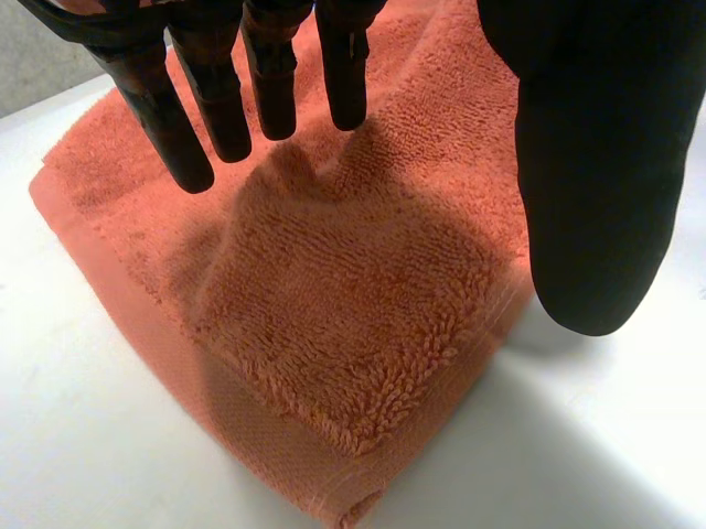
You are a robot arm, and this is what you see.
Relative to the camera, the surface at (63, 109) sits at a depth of 0.559 metres.
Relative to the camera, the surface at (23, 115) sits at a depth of 0.593 metres.
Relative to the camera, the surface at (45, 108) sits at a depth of 0.587 metres.
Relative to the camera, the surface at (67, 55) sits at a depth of 0.622 metres.
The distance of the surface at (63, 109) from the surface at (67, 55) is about 0.124 metres.
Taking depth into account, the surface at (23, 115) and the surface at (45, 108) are 0.036 metres apart.
